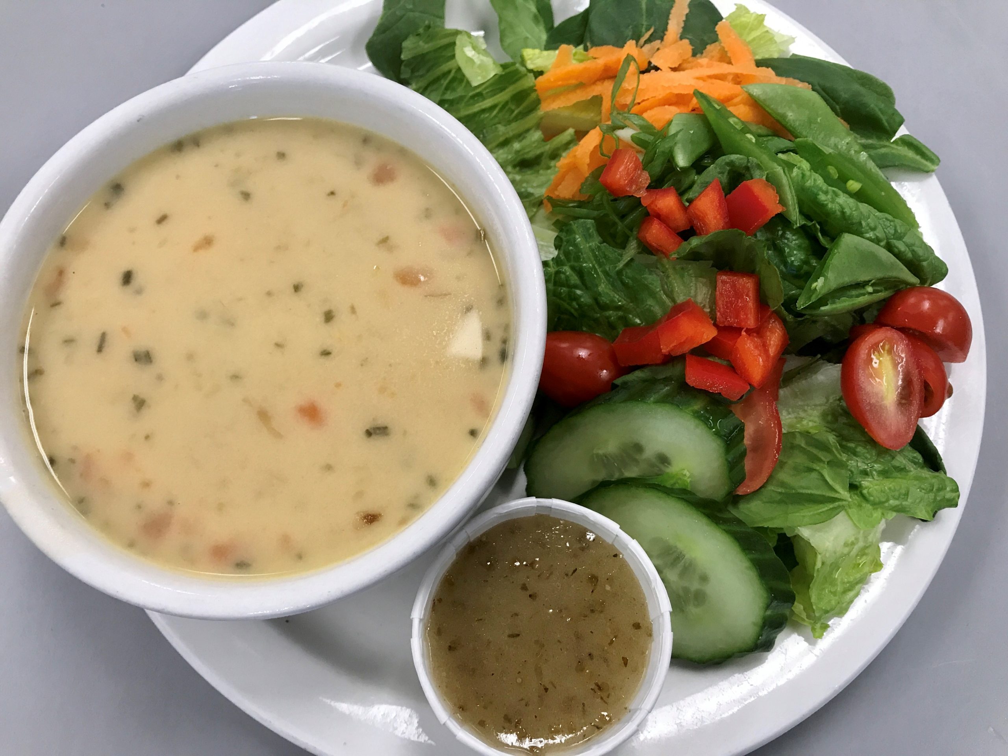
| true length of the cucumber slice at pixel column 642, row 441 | 0.056 meters |
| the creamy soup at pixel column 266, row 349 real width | 0.106 meters |
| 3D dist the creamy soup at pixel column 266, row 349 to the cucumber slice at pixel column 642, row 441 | 0.099 meters |
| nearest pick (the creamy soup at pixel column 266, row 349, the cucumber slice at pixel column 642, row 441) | The creamy soup |
